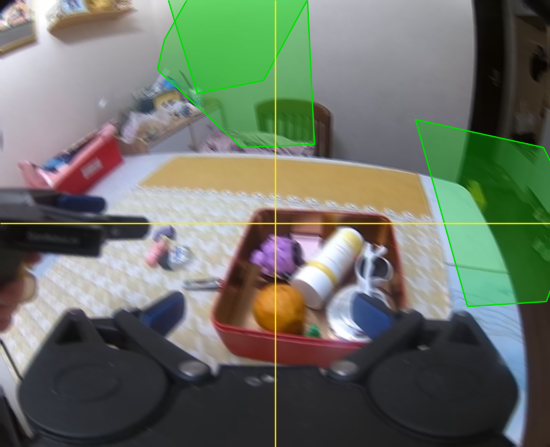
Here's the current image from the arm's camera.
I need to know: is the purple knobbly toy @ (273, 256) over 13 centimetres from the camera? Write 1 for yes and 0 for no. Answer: 1
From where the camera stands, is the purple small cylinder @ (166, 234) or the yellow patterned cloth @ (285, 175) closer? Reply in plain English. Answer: The purple small cylinder.
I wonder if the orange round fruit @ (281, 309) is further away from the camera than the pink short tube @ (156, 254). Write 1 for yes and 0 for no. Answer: 0
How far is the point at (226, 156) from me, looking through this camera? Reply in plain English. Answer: Looks like 66.5 centimetres.
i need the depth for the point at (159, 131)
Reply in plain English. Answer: It's roughly 89.1 centimetres from the lens.
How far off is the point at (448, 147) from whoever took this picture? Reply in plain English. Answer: Looks like 98.2 centimetres.
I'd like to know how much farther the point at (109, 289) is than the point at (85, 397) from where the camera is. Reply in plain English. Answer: 30.6 centimetres more distance.
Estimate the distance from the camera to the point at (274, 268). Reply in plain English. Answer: 29.6 centimetres from the camera.
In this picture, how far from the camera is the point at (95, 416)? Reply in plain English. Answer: Maybe 3.3 centimetres.
